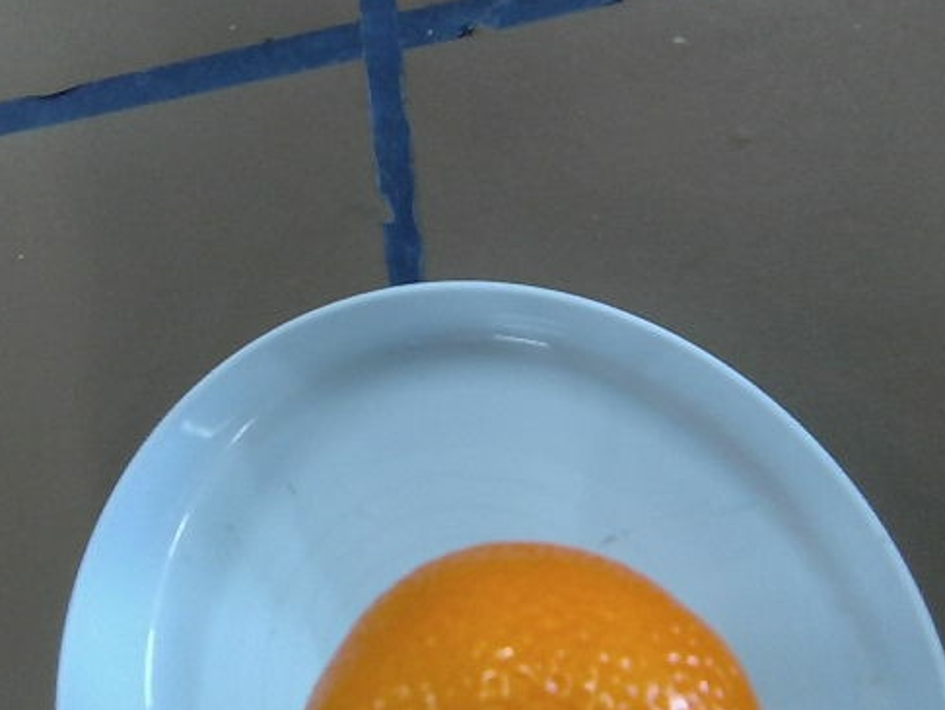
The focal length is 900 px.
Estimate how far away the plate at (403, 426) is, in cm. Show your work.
True size ≈ 16.8 cm
Opposite edges: (100, 520), (877, 520)
Apparent size = 877 - 100 = 777 px
Depth = focal length * true size / apparent size = 900 * 16.8 / 777 = 19.5 cm
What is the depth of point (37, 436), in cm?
24.0
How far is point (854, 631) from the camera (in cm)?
17.4
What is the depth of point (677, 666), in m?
0.164
